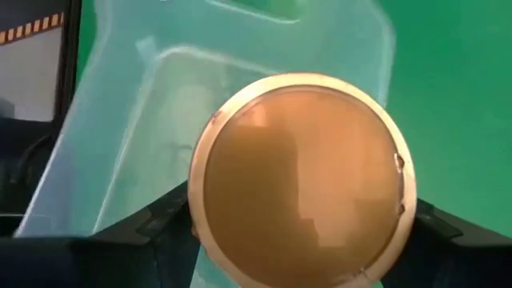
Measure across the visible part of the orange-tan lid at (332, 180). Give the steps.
Actual span ≈ 6.1 cm
Endpoints: (189, 180), (414, 180)
Span in pixels = 414 − 189 = 225 px
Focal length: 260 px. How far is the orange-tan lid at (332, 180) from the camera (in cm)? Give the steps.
Distance = focal length × actual span ÷ span in pixels = 260 × 6.1 ÷ 225 = 7.0 cm
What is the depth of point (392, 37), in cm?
19.9
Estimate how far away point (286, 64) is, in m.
0.21
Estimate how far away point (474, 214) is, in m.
0.16
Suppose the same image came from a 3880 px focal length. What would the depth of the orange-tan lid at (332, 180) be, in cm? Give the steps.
Distance = focal length × actual span ÷ span in pixels = 3880 × 6.1 ÷ 225 = 105.2 cm
